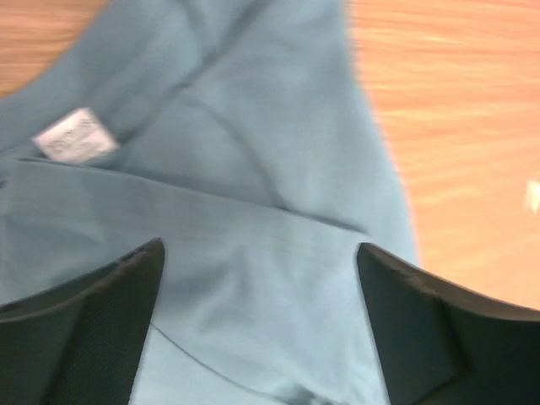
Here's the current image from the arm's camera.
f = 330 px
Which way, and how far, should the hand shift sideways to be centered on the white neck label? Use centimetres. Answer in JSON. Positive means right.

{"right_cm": -8.0}

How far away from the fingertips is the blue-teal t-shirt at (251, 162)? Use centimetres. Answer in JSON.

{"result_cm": 5.3}

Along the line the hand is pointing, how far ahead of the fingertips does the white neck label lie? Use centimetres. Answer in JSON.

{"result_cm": 3.2}

